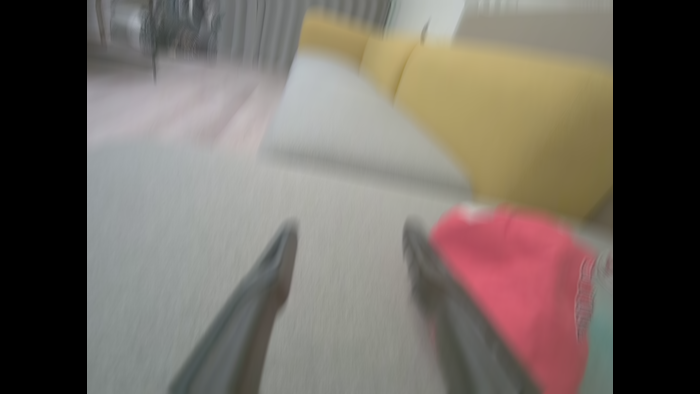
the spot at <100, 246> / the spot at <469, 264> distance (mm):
307
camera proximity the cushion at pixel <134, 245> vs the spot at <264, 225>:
cushion at pixel <134, 245>
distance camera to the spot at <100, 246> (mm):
209
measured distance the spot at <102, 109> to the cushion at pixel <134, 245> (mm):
1474
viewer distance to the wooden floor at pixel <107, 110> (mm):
1215
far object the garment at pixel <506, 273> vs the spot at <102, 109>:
spot at <102, 109>
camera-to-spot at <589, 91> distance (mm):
561
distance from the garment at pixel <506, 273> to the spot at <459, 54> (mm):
1081
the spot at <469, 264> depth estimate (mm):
224
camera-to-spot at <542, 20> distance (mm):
1051
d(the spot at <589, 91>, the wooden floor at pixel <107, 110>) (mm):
1776
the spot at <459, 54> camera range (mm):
1047
